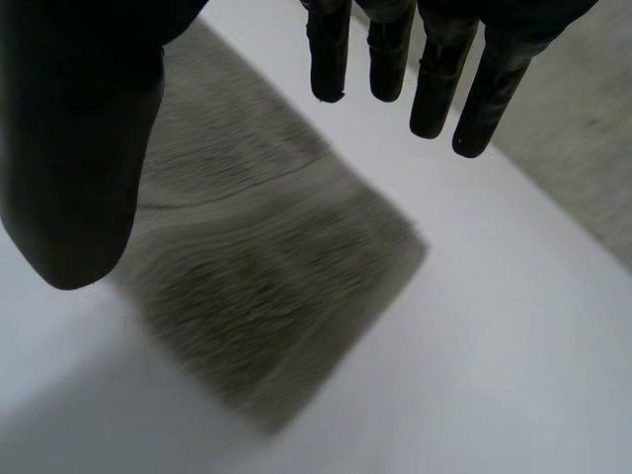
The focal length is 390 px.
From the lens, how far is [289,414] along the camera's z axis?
295 millimetres

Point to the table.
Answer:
(513, 355)

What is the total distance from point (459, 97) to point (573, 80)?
150 mm

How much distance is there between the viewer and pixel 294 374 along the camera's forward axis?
0.31 meters

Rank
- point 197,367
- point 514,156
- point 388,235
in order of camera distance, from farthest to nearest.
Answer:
point 514,156
point 388,235
point 197,367

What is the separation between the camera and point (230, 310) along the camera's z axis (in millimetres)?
318

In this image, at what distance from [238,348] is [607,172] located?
0.55m

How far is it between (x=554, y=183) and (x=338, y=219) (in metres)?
0.38

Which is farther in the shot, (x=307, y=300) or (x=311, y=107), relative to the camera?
(x=311, y=107)

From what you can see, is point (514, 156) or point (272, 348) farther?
point (514, 156)

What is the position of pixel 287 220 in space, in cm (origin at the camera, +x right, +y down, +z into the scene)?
(-2.4, -1.3, 38.2)

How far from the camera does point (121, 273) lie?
0.30 meters

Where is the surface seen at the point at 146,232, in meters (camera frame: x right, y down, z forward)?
(-0.137, -0.001, 0.321)

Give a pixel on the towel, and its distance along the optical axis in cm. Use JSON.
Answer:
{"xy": [267, 287], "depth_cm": 33.9}

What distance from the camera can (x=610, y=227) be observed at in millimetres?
556

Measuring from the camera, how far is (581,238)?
556 mm

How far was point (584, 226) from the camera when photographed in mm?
574

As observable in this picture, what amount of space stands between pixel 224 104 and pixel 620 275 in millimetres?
582

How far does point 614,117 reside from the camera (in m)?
0.51
